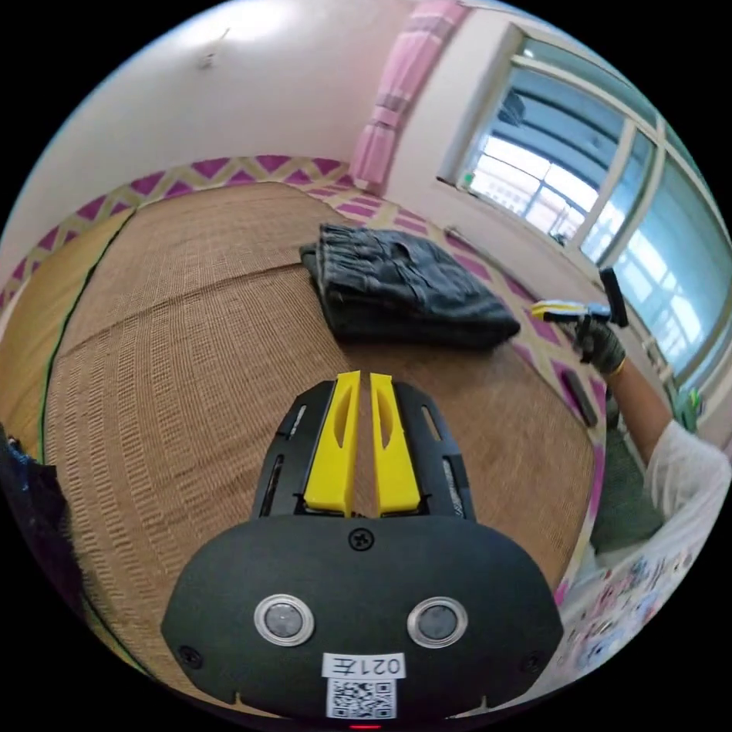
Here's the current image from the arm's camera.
**Question:** Is the gap between the camera and the spot at pixel <359, 211> smaller than 60 cm?
**Answer:** No

**Question:** Camera-to-spot at pixel <248, 454> range?
**Answer:** 21.7 cm

**Question:** Say which is more distant from the camera: the spot at pixel <470, 217> or the spot at pixel <202, 239>.
**Answer:** The spot at pixel <470, 217>

**Question:** checking depth order, the spot at pixel <325, 193> or the spot at pixel <300, 262> nearer the camera?
**Answer:** The spot at pixel <300, 262>

